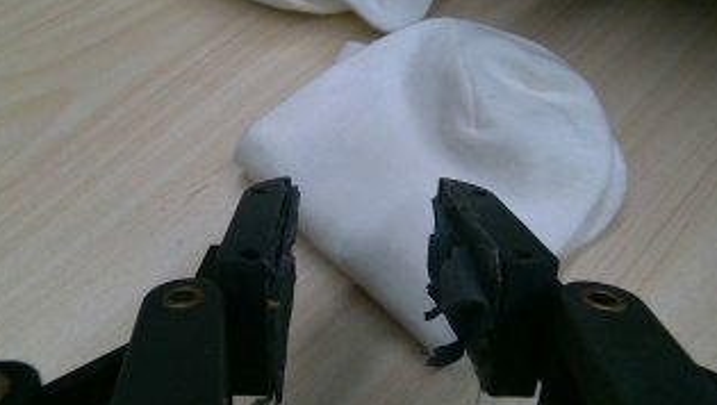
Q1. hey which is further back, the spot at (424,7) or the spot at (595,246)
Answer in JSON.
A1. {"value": "spot at (424,7)"}

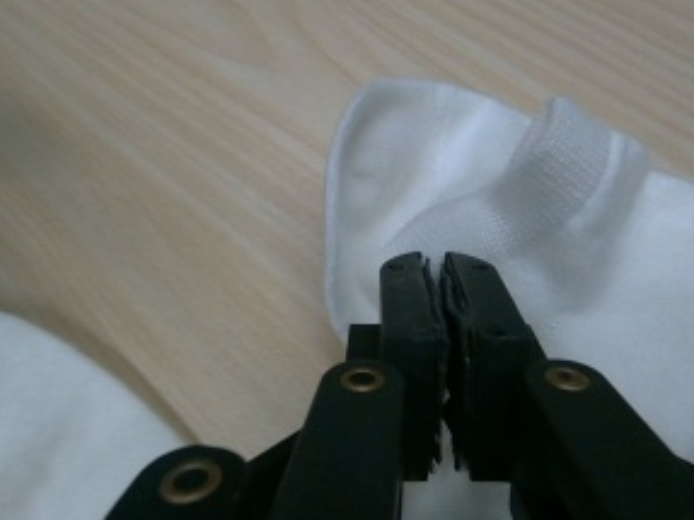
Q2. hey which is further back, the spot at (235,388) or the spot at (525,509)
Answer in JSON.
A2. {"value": "spot at (235,388)"}

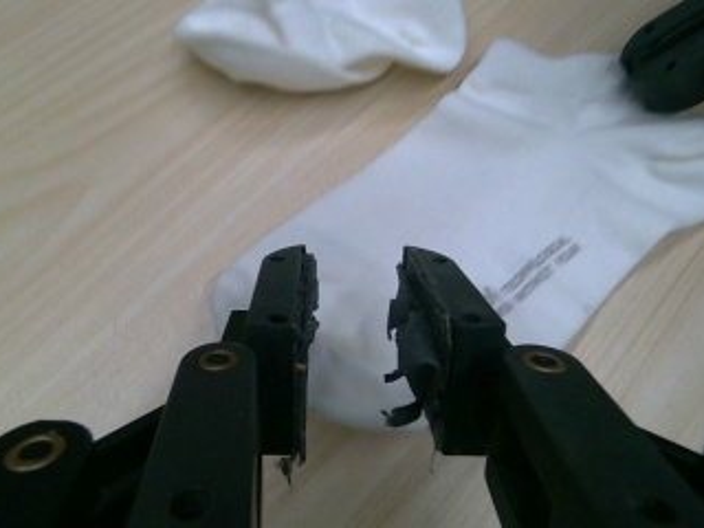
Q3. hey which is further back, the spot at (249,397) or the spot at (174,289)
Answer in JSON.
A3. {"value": "spot at (174,289)"}

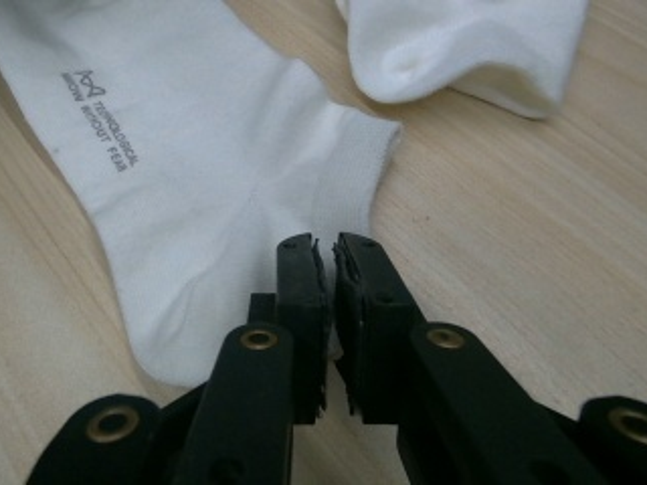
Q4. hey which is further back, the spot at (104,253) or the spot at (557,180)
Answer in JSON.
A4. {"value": "spot at (557,180)"}

